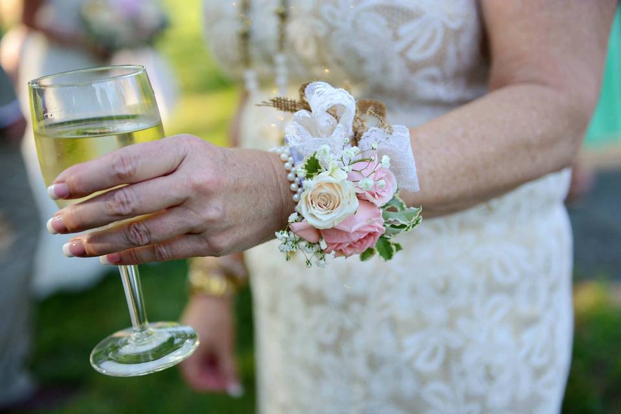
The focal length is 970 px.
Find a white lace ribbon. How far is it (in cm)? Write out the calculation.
Pixel: (341, 131)
Opposite edges: (296, 112), (415, 163)
Apparent size = √((415 - 296)² + (163 - 112)²) = 129 px
Real size ≈ 7.8 cm
Distance = focal length × real size / apparent size = 970 × 7.8 / 129 = 58.7 cm
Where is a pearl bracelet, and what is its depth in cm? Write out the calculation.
Pixel: (290, 171)
Opposite edges: (281, 147), (299, 200)
Apparent size = √((299 - 281)² + (200 - 147)²) = 56 px
Real size ≈ 3.4 cm
Distance = focal length × real size / apparent size = 970 × 3.4 / 56 = 58.9 cm
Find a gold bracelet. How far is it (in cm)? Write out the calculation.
Pixel: (211, 284)
Opposite edges: (187, 278), (237, 290)
Apparent size = √((237 - 187)² + (290 - 278)²) = 51 px
Real size ≈ 5.1 cm
Distance = focal length × real size / apparent size = 970 × 5.1 / 51 = 97.0 cm
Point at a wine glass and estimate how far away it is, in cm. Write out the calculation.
Pixel: (93, 135)
Opposite edges: (80, 70), (147, 373)
Apparent size = √((147 - 80)² + (373 - 70)²) = 310 px
Real size ≈ 18.4 cm
Distance = focal length × real size / apparent size = 970 × 18.4 / 310 = 57.6 cm
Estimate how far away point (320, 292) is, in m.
0.818
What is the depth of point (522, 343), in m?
0.802
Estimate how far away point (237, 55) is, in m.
0.825
